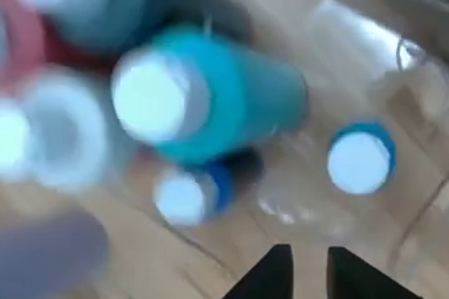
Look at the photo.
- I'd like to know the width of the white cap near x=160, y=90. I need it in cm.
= 3.4
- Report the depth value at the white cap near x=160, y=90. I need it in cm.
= 14.6
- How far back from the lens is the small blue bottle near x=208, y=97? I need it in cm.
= 16.2
